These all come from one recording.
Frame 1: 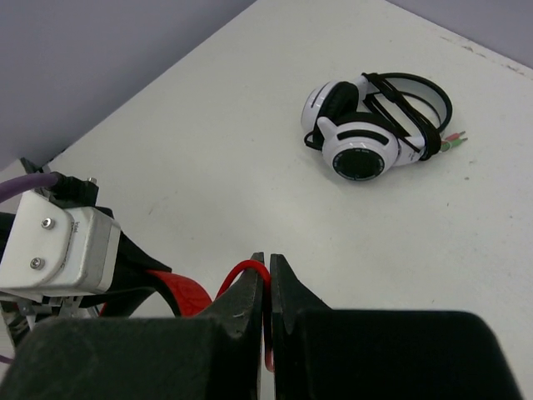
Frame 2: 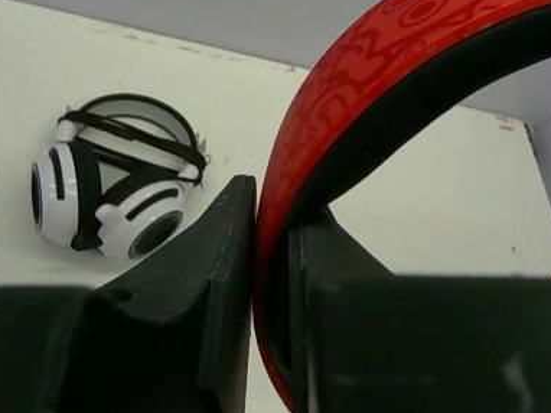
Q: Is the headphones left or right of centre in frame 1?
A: right
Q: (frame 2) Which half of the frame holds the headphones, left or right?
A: left
